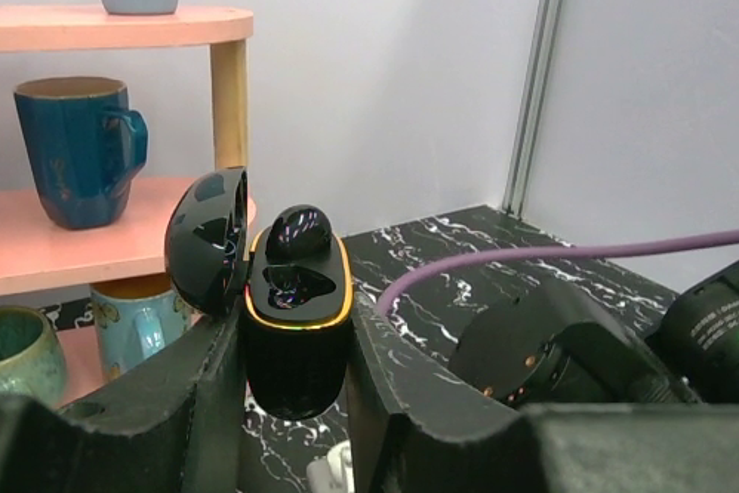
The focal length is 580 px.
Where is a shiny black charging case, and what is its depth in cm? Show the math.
Position in the image: (293, 351)
Edges: (196, 180), (343, 381)
Apparent span = √((343 − 196)² + (381 − 180)²) = 249 px
Real span ≈ 5.3 cm
Distance from the camera = focal length × real span / apparent span = 580 × 5.3 / 249 = 12.3 cm
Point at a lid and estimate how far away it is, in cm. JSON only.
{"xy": [208, 240], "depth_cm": 11.1}
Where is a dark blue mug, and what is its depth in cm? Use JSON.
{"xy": [76, 151], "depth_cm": 43.0}
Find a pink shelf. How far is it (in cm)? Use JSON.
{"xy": [19, 249], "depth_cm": 43.7}
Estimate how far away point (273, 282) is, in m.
0.122
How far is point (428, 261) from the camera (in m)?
0.856
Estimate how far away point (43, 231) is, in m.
0.467
